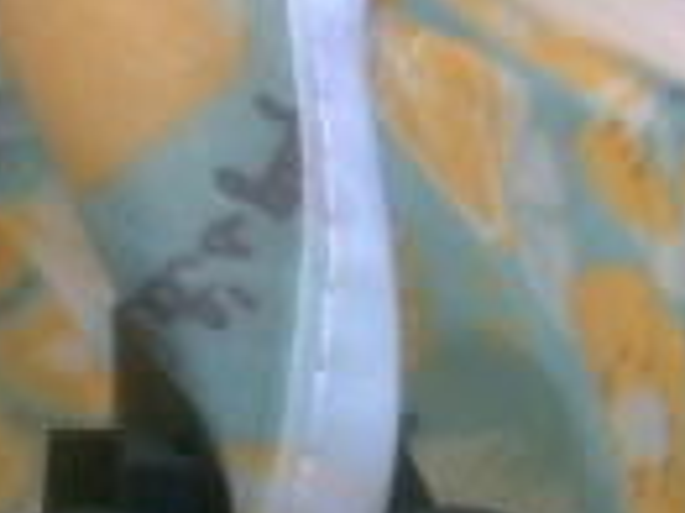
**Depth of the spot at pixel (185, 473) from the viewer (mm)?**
82 millimetres

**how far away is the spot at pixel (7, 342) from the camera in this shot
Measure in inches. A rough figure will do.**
12 inches

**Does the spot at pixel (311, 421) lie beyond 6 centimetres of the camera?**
yes

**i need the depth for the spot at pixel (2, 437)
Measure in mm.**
293 millimetres

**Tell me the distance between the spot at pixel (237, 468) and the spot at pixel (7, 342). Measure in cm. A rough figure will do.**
25 centimetres

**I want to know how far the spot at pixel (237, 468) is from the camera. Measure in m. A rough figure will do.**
0.08 metres

